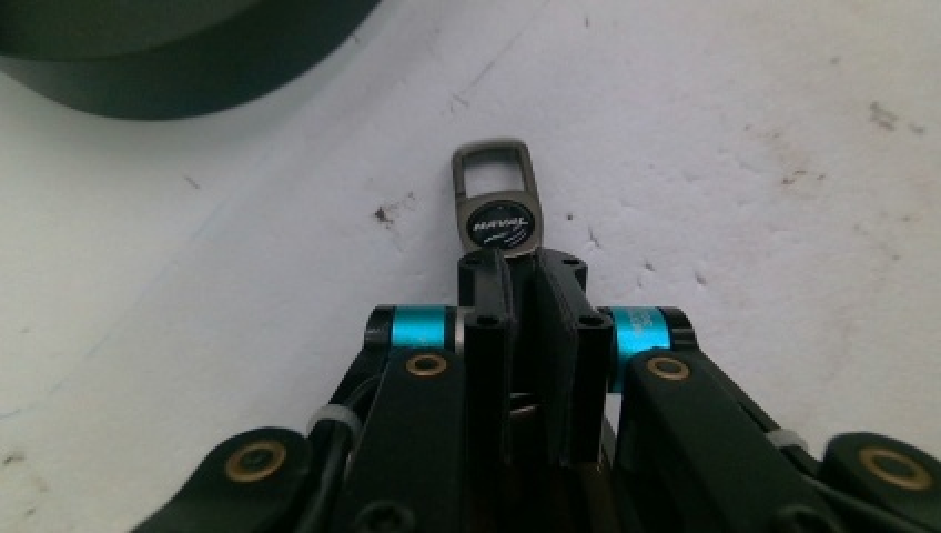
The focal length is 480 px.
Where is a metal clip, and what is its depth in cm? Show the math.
Pixel: (498, 216)
Edges: (455, 202), (537, 195)
Span in pixels = sqrt((537 - 455)^2 + (202 - 195)^2) = 82 px
Physical span ≈ 1.9 cm
Depth = focal length * physical span / span in pixels = 480 * 1.9 / 82 = 11.1 cm
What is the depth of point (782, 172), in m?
0.14
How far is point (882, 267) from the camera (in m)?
0.13
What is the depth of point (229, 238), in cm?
13.6
